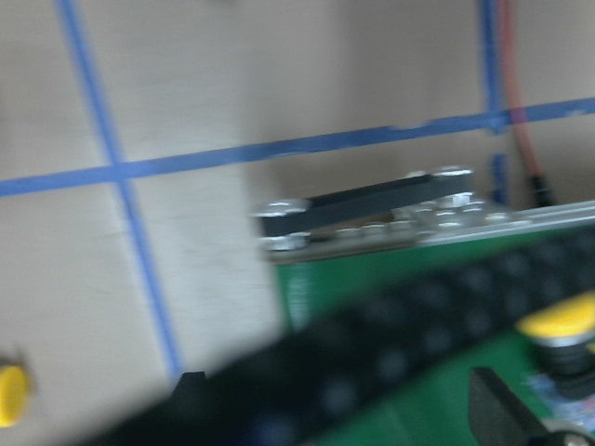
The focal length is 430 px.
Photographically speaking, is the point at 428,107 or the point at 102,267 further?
the point at 102,267

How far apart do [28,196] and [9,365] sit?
0.128 m

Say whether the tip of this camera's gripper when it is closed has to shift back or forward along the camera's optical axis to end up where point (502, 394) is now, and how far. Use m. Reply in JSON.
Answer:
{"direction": "back", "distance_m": 0.037}

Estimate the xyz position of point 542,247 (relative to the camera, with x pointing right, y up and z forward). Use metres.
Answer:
(0.122, -0.012, 0.217)

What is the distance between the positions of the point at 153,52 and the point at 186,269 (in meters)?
0.137

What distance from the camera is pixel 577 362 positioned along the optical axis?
22.8cm

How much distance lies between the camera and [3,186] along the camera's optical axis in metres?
0.269

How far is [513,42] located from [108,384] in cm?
35.4

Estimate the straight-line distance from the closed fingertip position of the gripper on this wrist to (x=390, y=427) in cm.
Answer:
10.5

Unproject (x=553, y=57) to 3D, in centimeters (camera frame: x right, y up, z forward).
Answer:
(15.4, 10.2, 26.1)

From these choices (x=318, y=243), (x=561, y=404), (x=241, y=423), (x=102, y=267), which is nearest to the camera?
(x=241, y=423)

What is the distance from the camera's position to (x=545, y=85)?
26.5 cm

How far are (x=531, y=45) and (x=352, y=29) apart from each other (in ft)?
0.356

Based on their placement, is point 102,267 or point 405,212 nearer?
point 405,212

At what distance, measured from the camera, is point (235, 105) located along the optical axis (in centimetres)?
26.1

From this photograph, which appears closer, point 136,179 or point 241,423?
point 241,423

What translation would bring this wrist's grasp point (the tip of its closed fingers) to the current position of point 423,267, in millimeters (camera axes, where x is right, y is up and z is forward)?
(50, 36, 59)

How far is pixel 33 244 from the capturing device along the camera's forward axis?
0.280 metres

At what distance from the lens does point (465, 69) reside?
260mm

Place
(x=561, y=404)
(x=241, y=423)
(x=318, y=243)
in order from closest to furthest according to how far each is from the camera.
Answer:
(x=241, y=423) < (x=318, y=243) < (x=561, y=404)

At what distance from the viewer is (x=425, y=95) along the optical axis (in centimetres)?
26.4

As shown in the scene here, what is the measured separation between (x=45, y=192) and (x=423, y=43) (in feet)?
0.820

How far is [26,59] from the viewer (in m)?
0.249

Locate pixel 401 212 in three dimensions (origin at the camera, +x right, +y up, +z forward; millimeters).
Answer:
(54, 7, 232)

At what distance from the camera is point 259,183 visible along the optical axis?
0.275m

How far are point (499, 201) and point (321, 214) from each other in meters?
0.141

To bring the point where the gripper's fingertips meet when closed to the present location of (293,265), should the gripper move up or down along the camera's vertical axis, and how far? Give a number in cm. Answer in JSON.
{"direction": "up", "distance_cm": 3.7}
